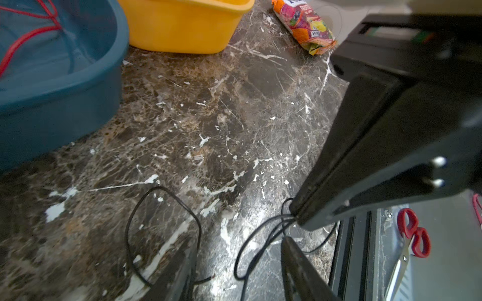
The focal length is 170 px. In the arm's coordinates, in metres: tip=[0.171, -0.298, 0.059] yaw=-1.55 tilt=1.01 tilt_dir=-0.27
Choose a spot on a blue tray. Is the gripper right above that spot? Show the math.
Blue tray: at (61, 85)
Spot straight below the gripper: (209, 247)
Gap right in the image ~ -0.092 m
Gap up in the image ~ 0.060 m
Image right, in the arm's axes = (cos(yaw), sin(yaw)) = (cos(-1.55), sin(-1.55)) = (0.021, -1.000)
Image up, in the arm's axes = (-sin(yaw), cos(yaw)) = (1.000, 0.021)
Move = gap right * image right + gap up * image up = -0.092 * (0.021, -1.000) + 0.060 * (1.000, 0.021) = (0.058, 0.093) m
New position = tip + move = (0.171, -0.298) + (0.058, 0.093) = (0.229, -0.205) m
Length of the move = sqrt(0.058**2 + 0.093**2) = 0.110 m
Lined up (within 0.02 m)? 0.110 >= 0.02, so no
